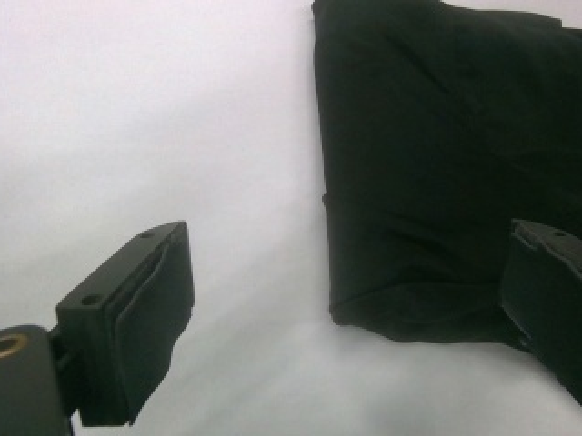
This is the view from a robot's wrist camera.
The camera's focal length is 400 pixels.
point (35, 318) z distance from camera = 5.4 inches.
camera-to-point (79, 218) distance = 6.1 inches.
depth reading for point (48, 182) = 6.4 inches.
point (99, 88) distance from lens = 7.3 inches.
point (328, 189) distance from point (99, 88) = 4.6 inches.
